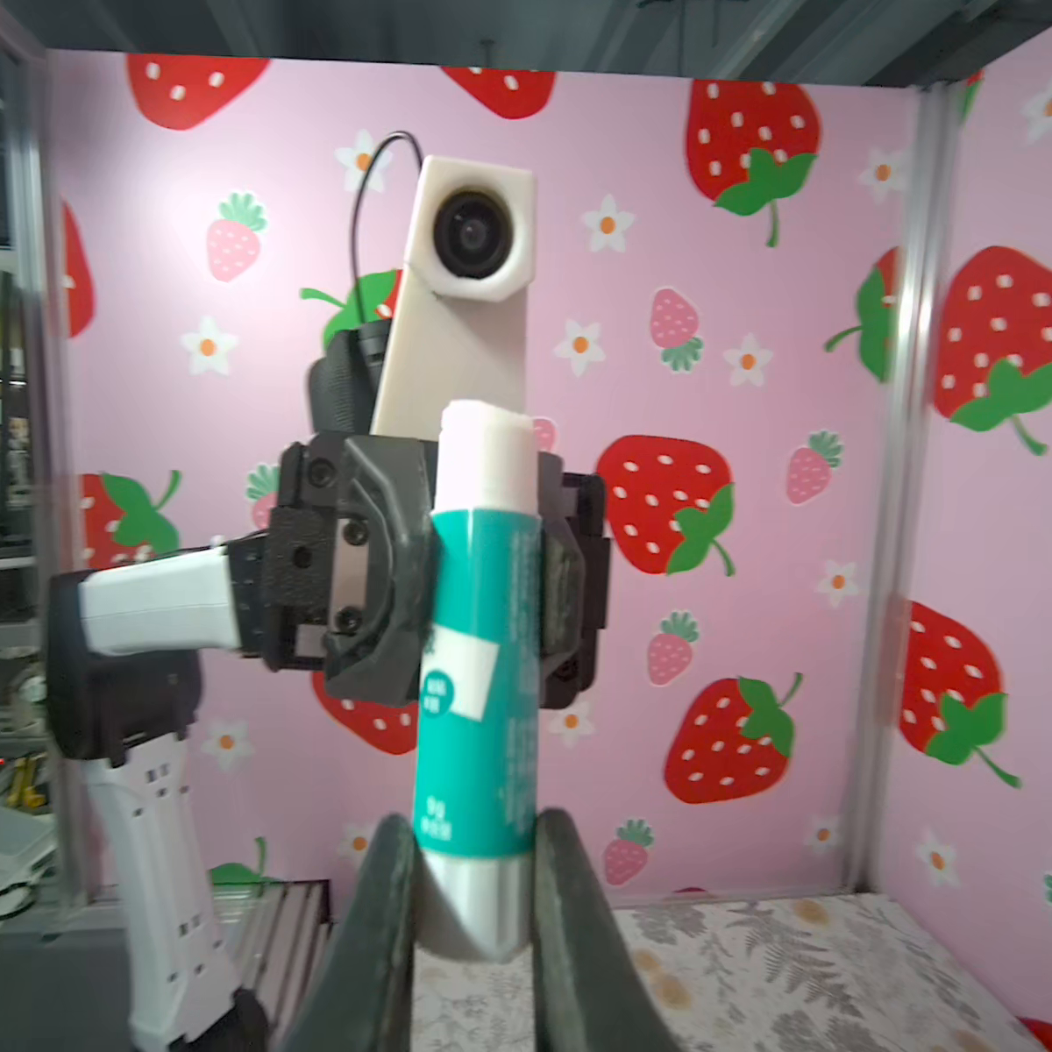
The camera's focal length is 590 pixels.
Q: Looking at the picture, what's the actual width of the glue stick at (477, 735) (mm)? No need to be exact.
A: about 19 mm
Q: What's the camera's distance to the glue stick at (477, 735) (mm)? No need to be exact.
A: about 89 mm
